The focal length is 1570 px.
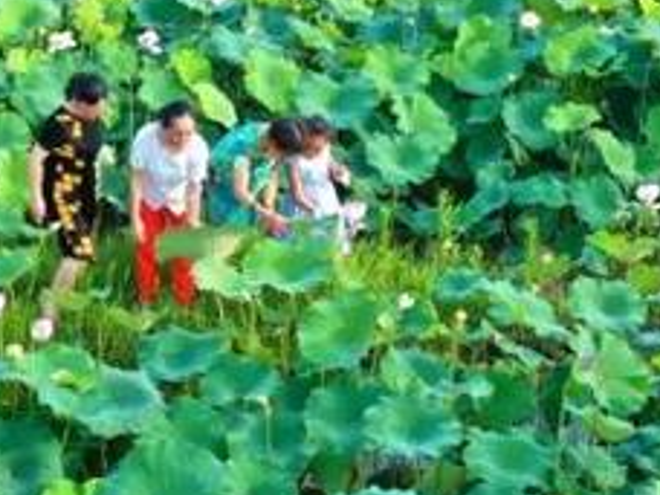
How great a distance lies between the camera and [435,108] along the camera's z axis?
20.6 feet

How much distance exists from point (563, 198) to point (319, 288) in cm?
137

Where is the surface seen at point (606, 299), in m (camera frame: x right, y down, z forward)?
(0.81, 0.15, 4.71)

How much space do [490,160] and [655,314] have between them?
157 centimetres

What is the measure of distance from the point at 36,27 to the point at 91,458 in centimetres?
345

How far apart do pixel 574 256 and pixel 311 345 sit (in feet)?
6.62

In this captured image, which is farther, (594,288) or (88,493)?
(594,288)

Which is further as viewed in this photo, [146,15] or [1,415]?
[146,15]

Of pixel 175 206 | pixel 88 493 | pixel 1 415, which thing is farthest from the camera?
pixel 175 206

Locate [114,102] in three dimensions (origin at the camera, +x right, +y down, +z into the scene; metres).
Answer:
(-0.91, -0.61, 6.56)

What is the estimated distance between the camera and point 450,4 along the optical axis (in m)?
7.53

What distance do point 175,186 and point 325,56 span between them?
2.16m

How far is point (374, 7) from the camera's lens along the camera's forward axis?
25.7 feet

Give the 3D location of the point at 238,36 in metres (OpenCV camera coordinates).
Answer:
(-0.42, -0.98, 7.23)

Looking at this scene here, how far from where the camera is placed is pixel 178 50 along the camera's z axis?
6789mm

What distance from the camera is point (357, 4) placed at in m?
7.68

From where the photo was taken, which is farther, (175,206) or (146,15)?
(146,15)

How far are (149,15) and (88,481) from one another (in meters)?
4.13

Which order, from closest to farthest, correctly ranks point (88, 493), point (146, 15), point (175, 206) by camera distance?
point (88, 493) → point (175, 206) → point (146, 15)

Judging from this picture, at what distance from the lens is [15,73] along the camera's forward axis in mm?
6619

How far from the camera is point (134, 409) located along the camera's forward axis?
398 cm

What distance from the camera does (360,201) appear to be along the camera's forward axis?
6042 millimetres

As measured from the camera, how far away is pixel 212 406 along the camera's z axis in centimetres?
413
